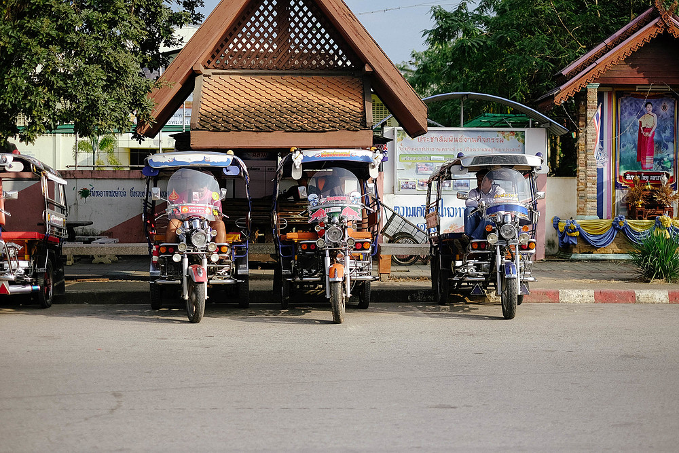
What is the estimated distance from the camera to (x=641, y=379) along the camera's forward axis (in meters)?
5.77

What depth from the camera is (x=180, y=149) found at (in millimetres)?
14672

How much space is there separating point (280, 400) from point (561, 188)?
1375 centimetres

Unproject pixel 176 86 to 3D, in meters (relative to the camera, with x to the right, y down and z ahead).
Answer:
(-2.69, -2.30, 11.93)

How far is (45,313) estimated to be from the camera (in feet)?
31.1

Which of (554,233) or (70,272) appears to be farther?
(554,233)

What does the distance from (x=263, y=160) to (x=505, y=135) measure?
6076mm

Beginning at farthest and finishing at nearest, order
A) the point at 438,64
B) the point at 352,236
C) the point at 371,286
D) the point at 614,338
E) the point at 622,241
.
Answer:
the point at 438,64 → the point at 622,241 → the point at 371,286 → the point at 352,236 → the point at 614,338

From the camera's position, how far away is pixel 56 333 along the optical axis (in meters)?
7.81

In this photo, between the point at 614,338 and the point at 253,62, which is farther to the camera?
the point at 253,62

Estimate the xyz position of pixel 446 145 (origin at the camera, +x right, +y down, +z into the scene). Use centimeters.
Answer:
(247, -189, 1677)

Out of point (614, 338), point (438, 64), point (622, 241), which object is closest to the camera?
point (614, 338)

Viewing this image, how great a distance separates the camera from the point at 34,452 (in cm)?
401

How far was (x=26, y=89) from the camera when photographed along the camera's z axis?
9.49 meters

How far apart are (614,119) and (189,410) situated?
1527 cm

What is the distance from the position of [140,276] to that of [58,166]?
1852cm

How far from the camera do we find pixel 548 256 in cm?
1736

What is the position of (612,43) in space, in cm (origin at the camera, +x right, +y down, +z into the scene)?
(635, -425, 1684)

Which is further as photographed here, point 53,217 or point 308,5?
point 308,5

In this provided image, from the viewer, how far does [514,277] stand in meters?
8.71

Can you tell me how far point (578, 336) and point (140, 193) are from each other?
1133 cm

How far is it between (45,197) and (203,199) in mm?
2287

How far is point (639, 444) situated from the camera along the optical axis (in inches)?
165
